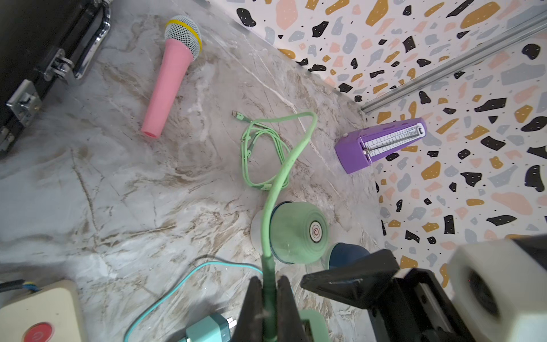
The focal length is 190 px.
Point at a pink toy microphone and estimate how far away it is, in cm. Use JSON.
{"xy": [171, 76], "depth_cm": 26.2}
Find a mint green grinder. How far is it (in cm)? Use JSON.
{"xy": [299, 232], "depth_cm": 25.2}
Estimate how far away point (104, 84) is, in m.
0.239
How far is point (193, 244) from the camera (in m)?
0.272
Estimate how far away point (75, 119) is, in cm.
21.7
